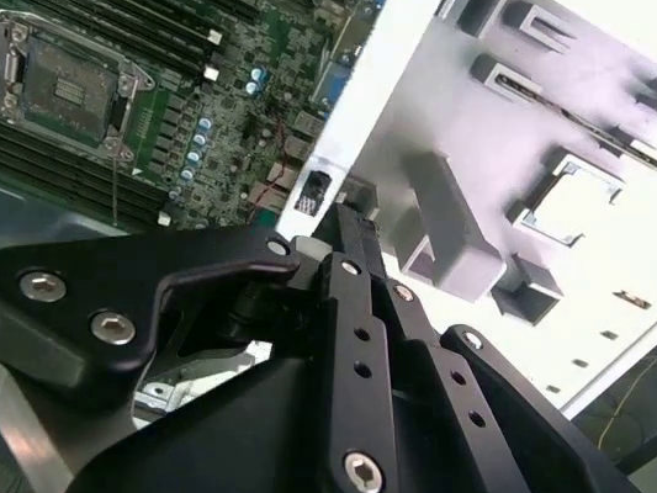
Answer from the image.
Q1. depth of pixel <158, 109>
A1. Maybe 13.1 inches.

Q2. Measure how far pixel <370, 470> and pixel <57, 53> are from each other.
A2. It's about 13.5 inches.

Q3. What's the distance to pixel <486, 1> from the camera position?
A3. I'd estimate 11.2 inches.

Q4. Please give distance of pixel <450, 441> from pixel <158, 109>.
A4. Roughly 12.3 inches.

